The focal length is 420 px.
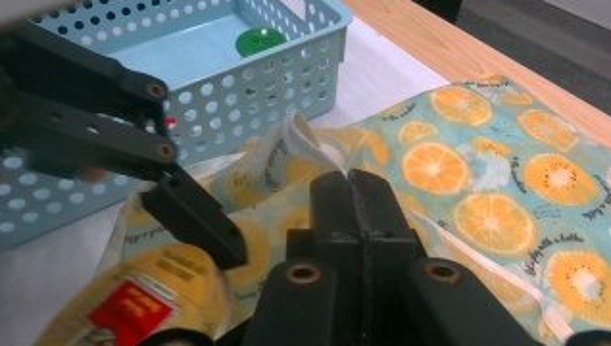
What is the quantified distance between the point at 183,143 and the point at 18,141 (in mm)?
169

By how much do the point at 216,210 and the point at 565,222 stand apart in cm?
23.5

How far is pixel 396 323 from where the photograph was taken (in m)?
0.081

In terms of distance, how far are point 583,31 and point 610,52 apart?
0.120 meters

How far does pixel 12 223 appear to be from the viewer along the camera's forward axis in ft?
0.856

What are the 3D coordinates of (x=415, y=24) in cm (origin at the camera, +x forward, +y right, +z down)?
(47.1, 12.4, -16.7)

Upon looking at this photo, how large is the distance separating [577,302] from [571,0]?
5.395ft

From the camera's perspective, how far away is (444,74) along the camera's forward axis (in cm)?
40.7

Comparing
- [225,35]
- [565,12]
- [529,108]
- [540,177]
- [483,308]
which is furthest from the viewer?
[565,12]

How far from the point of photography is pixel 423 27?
18.36 inches

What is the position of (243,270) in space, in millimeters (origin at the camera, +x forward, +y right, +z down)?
(153, -23, 36)

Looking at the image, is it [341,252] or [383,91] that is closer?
[341,252]

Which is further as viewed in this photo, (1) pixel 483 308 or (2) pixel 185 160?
(2) pixel 185 160

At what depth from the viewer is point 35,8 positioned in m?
0.080

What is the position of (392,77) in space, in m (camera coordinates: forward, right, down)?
(0.383, 0.080, -0.087)

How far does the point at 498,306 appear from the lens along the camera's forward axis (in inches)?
2.47

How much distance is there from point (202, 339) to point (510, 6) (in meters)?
1.946

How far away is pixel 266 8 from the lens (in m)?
0.403

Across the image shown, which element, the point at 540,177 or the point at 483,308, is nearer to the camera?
the point at 483,308

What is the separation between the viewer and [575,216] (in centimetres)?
27.2

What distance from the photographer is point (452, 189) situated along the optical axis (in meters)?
0.292

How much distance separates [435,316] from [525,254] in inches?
9.11

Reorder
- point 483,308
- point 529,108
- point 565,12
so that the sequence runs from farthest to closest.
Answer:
point 565,12 > point 529,108 > point 483,308
